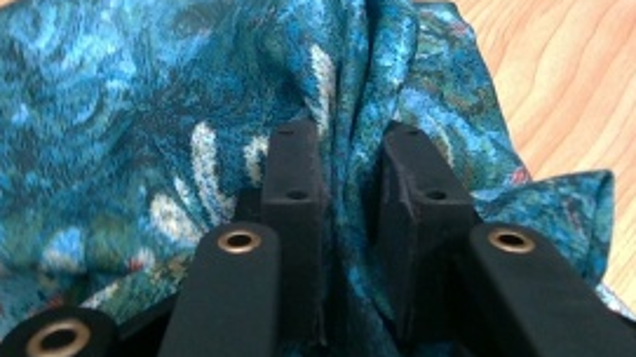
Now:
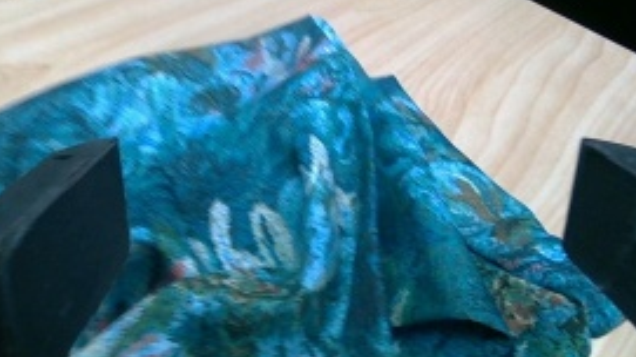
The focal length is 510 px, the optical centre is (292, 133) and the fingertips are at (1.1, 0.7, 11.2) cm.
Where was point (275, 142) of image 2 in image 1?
[265, 59]
